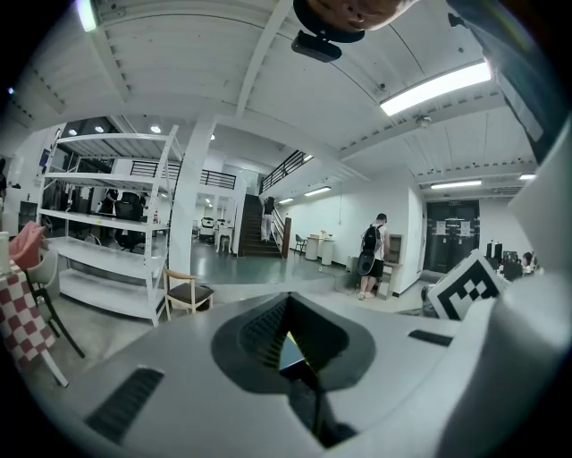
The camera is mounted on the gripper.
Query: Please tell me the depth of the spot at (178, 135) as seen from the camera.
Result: approximately 3.77 meters
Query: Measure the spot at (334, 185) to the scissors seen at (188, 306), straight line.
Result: not in frame
